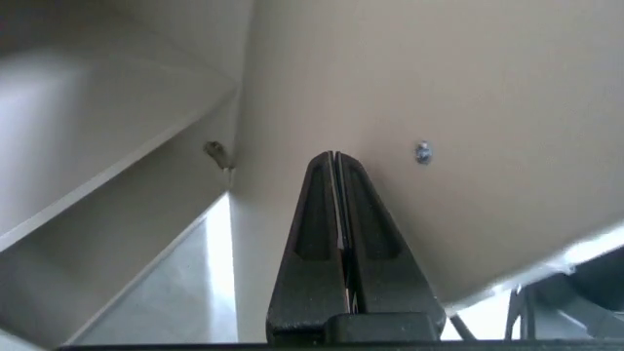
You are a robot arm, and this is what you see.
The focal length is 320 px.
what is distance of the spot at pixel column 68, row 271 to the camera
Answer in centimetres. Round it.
49 centimetres.
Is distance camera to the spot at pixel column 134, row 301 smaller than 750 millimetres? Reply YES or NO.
YES.
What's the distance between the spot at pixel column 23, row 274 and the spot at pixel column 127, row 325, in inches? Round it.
7 inches.
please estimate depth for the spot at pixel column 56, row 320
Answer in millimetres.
455 millimetres.
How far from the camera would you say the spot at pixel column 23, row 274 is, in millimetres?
468 millimetres.
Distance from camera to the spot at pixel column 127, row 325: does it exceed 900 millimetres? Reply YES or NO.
NO.
